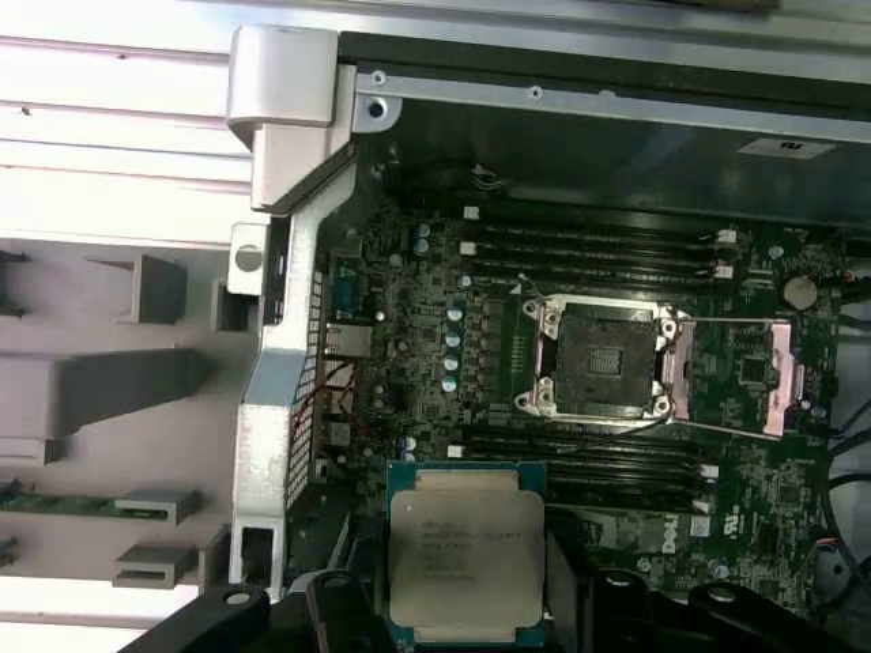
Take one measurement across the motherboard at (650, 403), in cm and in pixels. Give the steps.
Actual size ≈ 30.3 cm
Endpoints: (326, 372), (827, 420)
Size in pixels = √((827 - 326)² + (420 - 372)²) = 503 px
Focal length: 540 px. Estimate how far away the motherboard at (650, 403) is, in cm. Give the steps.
Distance from the camera = focal length · actual size / size in pixels = 540 · 30.3 / 503 = 32.5 cm
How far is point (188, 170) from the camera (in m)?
0.336
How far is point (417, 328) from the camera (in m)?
0.322
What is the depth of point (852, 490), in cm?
33.9
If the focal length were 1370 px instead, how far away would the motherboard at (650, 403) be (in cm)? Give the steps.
Distance from the camera = focal length · actual size / size in pixels = 1370 · 30.3 / 503 = 82.5 cm
